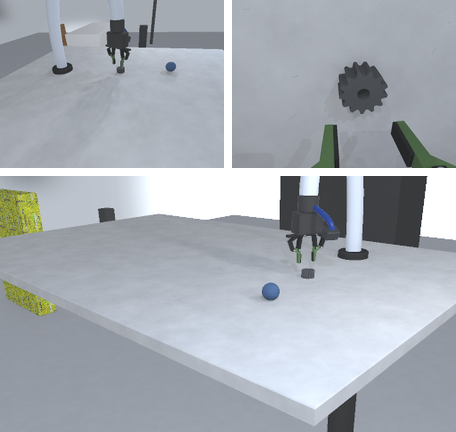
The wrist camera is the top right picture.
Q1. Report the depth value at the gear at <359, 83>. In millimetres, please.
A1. ~105 mm

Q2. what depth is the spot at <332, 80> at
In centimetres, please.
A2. ~12.5 cm

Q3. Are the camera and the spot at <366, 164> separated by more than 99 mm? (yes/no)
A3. yes

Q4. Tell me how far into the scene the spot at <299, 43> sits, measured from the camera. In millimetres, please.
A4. ~109 mm

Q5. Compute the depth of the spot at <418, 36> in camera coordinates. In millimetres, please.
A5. ~114 mm

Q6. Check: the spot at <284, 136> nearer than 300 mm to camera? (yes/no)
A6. yes

